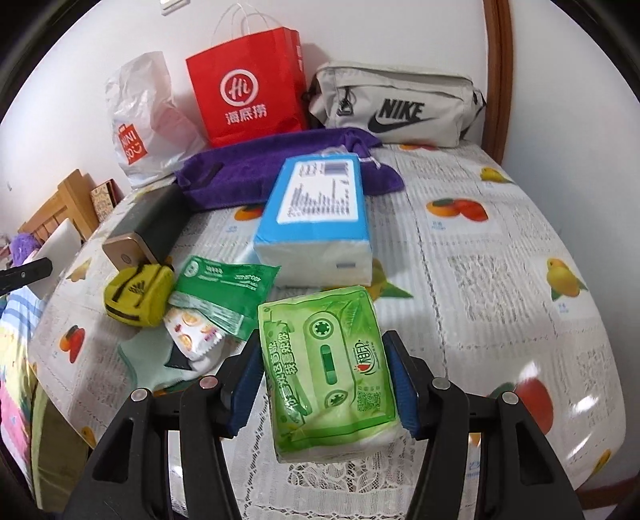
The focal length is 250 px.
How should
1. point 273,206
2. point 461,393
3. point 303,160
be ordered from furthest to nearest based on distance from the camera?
point 303,160 → point 273,206 → point 461,393

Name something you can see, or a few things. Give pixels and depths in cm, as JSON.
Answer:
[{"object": "pale green cloth", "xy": [150, 360], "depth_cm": 17.0}, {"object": "orange-printed white packet", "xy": [192, 334], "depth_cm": 17.1}, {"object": "blue-and-white tissue brick", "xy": [316, 224], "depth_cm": 18.4}, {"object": "purple towel", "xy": [256, 168], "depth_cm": 40.6}, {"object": "green flat sachet", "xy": [222, 288], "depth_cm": 17.8}]

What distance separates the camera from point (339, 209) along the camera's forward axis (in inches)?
7.65

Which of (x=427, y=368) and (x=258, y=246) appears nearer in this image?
(x=427, y=368)

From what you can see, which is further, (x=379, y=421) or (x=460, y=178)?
(x=460, y=178)

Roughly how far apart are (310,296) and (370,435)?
0.217 feet

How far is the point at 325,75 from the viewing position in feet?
1.25

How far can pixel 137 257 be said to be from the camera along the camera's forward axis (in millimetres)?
232

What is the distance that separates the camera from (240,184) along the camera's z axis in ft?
0.99

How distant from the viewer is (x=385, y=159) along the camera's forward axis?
0.39m

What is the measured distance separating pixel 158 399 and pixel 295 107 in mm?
521

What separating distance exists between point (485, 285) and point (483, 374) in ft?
0.29

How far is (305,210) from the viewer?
0.20 meters

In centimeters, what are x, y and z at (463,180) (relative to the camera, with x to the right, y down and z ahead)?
(21.9, -14.5, 32.7)

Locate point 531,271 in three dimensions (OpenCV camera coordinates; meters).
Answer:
(0.223, 0.000, 0.198)

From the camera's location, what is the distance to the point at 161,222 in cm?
25.7

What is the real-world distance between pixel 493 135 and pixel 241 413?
2.509 feet

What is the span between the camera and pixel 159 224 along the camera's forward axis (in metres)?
0.25
